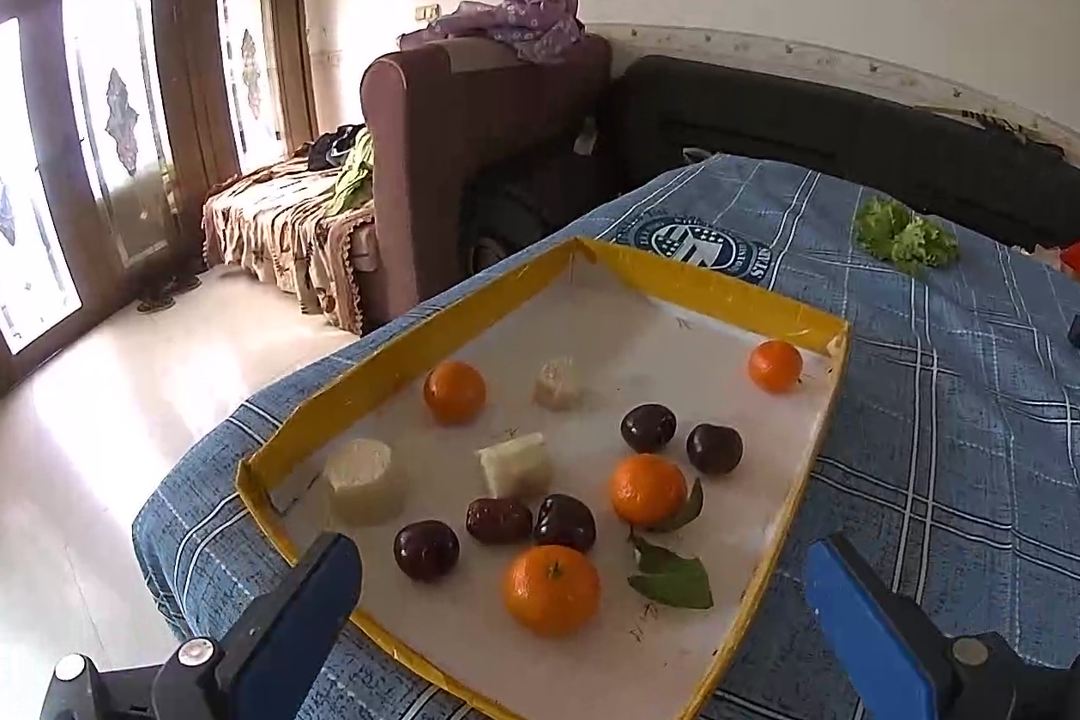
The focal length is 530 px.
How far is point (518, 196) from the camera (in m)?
1.34
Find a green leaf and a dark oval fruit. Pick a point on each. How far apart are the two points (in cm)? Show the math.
Green leaf: pixel (693, 504), depth ≈ 23.3 cm
Dark oval fruit: pixel (425, 547), depth ≈ 20.7 cm
Difference across the image ≈ 11.7 cm
Depth difference = 23.3 − 20.7 = 2.6 cm
Total distance = √(difference across the image² + depth difference²) = √(11.7² + 2.6²) = 12.0 cm
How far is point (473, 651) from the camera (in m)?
0.19
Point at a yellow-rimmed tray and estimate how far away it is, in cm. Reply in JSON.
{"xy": [617, 693], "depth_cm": 17.9}
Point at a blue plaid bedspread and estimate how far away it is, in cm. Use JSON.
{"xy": [1012, 493], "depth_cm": 25.4}
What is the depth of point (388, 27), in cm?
217.3
